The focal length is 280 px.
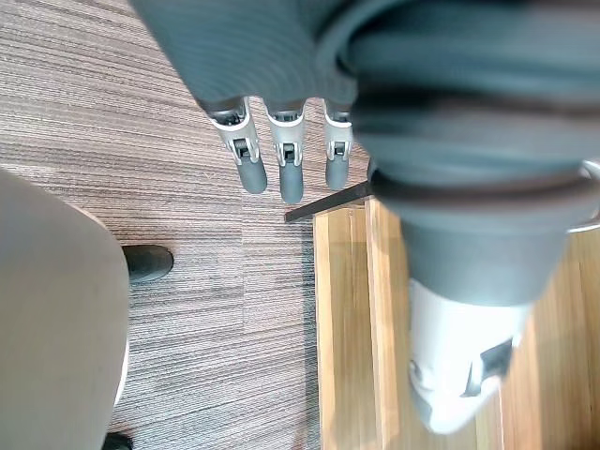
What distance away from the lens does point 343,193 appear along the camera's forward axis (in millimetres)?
438

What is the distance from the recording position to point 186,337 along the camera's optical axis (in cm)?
52.9

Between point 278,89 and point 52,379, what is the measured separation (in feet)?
0.51

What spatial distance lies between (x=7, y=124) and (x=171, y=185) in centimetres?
24.2

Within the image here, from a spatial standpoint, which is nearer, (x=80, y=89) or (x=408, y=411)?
(x=408, y=411)

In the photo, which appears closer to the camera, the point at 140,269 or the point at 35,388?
the point at 35,388

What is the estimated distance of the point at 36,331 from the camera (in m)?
0.12

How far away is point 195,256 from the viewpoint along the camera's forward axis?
547mm

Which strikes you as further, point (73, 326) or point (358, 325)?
point (358, 325)

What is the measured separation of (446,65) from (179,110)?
2.018 ft

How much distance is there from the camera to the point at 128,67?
513 millimetres

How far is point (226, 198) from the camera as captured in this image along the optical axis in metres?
0.58

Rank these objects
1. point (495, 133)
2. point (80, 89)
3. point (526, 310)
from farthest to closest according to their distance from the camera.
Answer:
point (80, 89), point (526, 310), point (495, 133)

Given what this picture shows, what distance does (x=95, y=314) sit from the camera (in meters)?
0.16

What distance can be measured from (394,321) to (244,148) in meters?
0.33

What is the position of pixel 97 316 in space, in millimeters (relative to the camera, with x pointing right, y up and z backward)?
(-122, -48, -164)

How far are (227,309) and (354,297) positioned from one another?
25.7 cm

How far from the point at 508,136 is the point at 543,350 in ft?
1.10

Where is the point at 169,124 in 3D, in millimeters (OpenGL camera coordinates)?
(-264, 207, -539)

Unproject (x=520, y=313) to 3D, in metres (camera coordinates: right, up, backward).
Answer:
(0.045, -0.017, -0.060)

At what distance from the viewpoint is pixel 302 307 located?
0.65 m

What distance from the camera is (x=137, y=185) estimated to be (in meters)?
0.51

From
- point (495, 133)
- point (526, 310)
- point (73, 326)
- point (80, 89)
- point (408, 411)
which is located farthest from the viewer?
point (80, 89)
